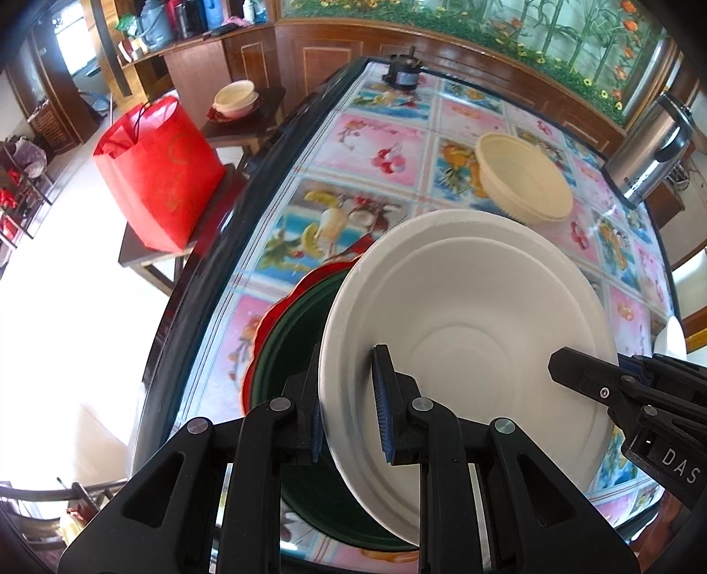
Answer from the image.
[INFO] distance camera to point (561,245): 266 millimetres.
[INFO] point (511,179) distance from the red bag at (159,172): 565 millimetres.
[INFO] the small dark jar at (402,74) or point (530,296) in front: Point (530,296).
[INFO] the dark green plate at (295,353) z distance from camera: 142 millimetres.
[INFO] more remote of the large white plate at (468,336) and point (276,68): Point (276,68).
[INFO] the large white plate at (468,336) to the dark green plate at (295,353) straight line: 99 millimetres.
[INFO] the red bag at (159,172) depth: 366 millimetres.
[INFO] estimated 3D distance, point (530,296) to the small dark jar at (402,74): 432 millimetres.
